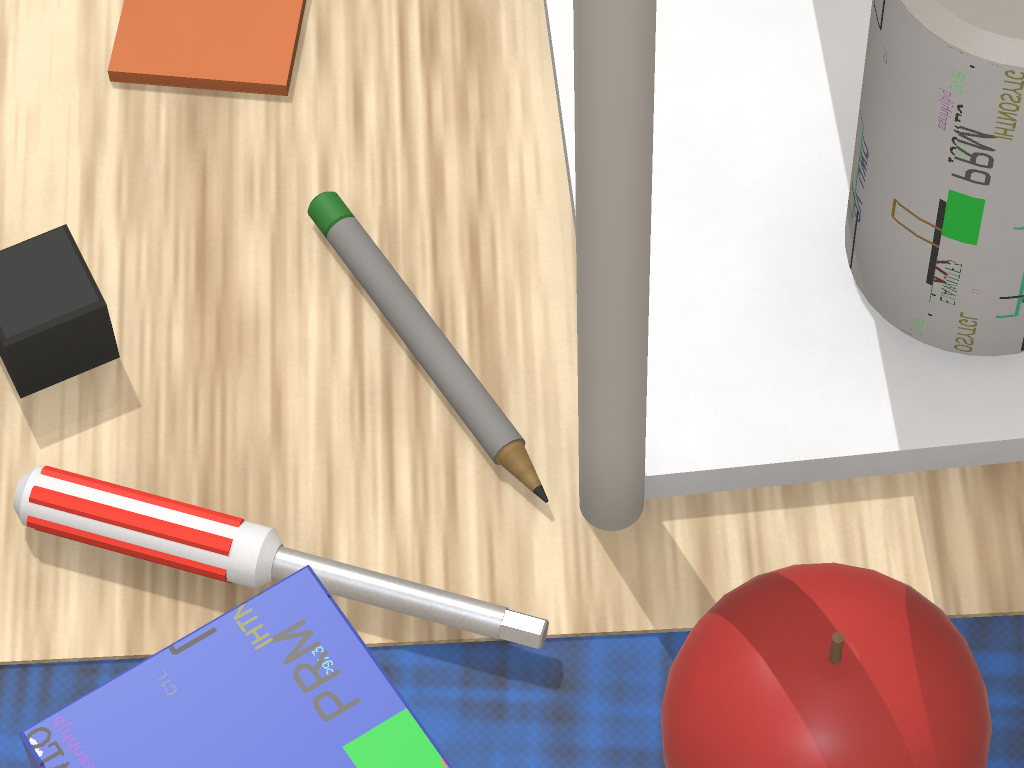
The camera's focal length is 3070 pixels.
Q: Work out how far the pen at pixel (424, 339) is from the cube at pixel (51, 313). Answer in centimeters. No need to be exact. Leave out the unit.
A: 9
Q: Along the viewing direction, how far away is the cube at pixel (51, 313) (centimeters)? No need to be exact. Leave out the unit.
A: 74
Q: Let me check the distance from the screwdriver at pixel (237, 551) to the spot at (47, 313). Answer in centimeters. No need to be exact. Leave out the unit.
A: 8
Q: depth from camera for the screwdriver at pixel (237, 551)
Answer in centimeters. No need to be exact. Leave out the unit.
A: 72
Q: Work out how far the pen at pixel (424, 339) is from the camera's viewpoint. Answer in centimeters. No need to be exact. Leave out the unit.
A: 75
